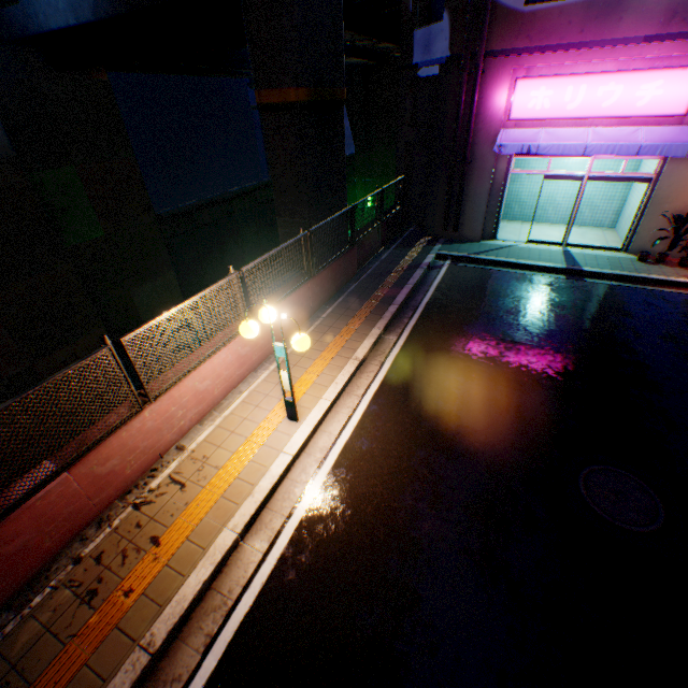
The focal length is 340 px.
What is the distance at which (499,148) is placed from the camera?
11242 mm

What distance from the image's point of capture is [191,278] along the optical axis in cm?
2178

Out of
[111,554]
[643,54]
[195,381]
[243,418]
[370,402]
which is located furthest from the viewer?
[643,54]

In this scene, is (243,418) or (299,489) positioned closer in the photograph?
(299,489)

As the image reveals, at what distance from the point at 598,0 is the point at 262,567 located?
15.0 m

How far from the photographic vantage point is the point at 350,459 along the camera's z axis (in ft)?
19.0

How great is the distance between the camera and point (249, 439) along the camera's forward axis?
5.96m

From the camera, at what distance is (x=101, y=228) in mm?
16438

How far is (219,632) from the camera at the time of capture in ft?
12.9

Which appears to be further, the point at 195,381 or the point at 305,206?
the point at 305,206

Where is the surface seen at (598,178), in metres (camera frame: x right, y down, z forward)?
(8.40, -5.45, 11.36)

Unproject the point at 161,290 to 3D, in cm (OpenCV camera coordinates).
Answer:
(-1064, -311, 2009)

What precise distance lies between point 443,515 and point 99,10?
50.8 ft

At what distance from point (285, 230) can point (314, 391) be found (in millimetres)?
7141

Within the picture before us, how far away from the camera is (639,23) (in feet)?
29.5

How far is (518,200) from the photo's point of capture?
15141mm

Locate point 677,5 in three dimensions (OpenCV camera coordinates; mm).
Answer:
(8339, -8446, 8594)

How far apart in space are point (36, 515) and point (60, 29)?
14.6 meters

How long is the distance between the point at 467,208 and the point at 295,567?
42.6 ft

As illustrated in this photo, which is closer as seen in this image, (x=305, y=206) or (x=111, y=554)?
(x=111, y=554)

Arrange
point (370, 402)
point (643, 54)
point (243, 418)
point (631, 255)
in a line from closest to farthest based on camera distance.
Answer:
point (243, 418) < point (370, 402) < point (643, 54) < point (631, 255)

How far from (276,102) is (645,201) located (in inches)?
468

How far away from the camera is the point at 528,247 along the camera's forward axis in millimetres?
12875
